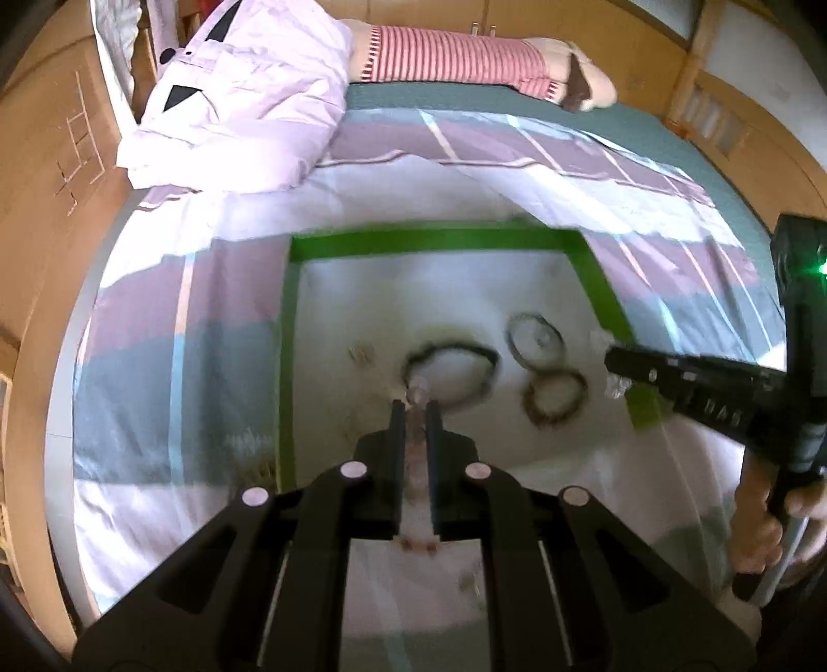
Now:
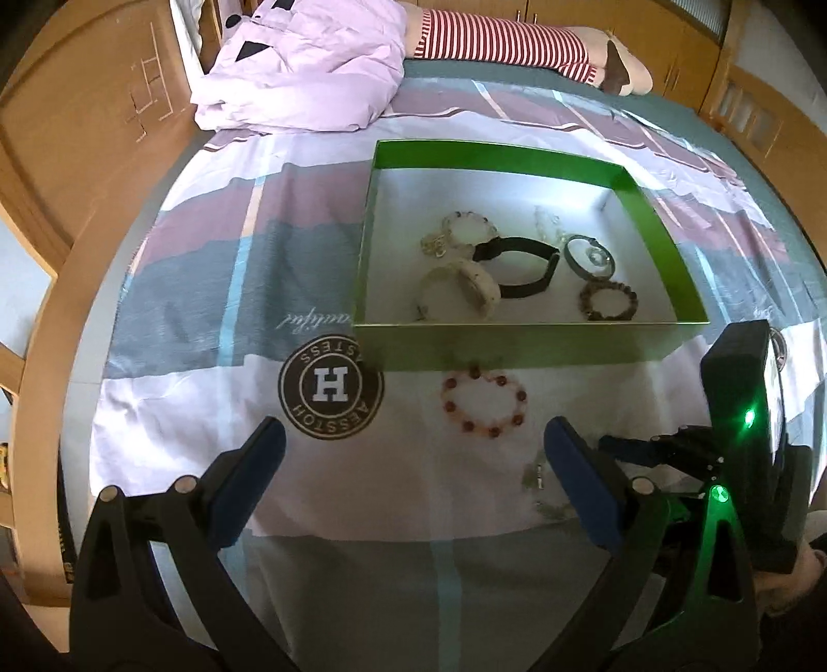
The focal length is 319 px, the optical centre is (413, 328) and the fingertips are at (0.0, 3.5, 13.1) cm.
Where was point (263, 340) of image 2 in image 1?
[208, 460]
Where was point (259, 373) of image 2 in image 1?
[209, 497]
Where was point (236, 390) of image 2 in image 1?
[193, 509]
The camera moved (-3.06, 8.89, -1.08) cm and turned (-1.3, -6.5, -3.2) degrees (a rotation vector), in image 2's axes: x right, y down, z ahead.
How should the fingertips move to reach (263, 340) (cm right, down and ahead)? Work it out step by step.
In image 1: (208, 460)
Lens distortion: too large to triangulate
Estimated depth ≈ 23.8 cm
Right of the camera ≈ -12.2 cm
Down from the camera ≈ 0.9 cm
From the fingertips = (right, down, depth) − fingertips = (-12.2, 0.9, 23.8) − (0.0, 3.5, 13.1) = (-12.2, -2.6, 10.7) cm
Would the fingertips close on that exact spot? no
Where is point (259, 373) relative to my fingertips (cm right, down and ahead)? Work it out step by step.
In image 1: (209, 497)
Lens distortion: too large to triangulate
Estimated depth ≈ 22.1 cm
Right of the camera ≈ -11.8 cm
Down from the camera ≈ 3.4 cm
From the fingertips = (right, down, depth) − fingertips = (-11.8, 3.4, 22.1) − (0.0, 3.5, 13.1) = (-11.8, -0.1, 9.0) cm
Would the fingertips close on that exact spot? no
